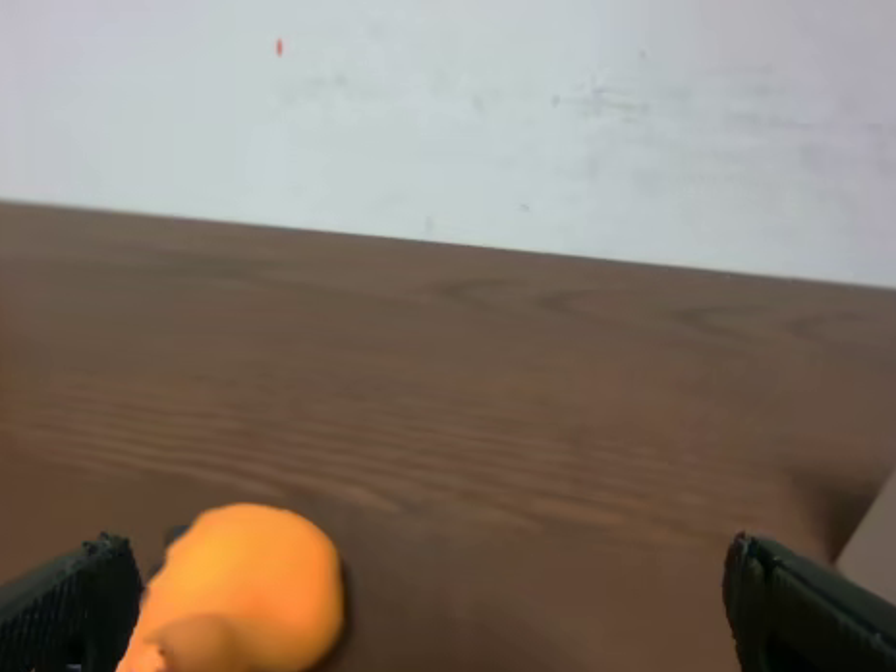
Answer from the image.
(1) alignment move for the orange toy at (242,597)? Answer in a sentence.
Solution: Lining up the fingers on the orange toy at (242,597) means moving them 6.2 cm left and 9.6 cm down.
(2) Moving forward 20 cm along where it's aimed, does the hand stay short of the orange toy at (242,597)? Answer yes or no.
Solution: no
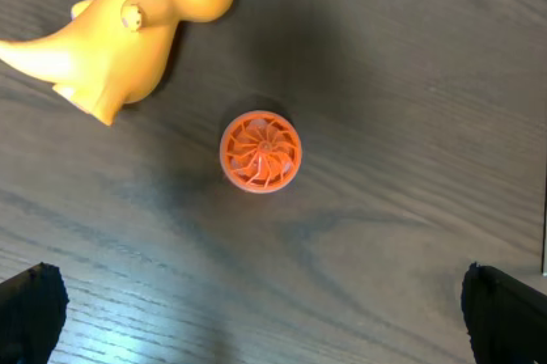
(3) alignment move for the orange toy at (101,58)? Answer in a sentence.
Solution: Lining up the fingers on the orange toy at (101,58) means moving them 8.4 cm left and 1.1 cm up.
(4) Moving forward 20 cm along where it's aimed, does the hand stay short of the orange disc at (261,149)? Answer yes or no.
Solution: no
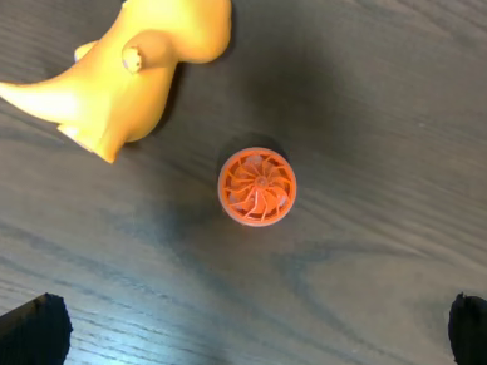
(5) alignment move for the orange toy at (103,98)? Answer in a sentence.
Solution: Lining up the fingers on the orange toy at (103,98) means moving them 8.4 cm left and 1.1 cm up.
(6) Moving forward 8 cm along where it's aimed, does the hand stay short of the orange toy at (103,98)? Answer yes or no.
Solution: yes
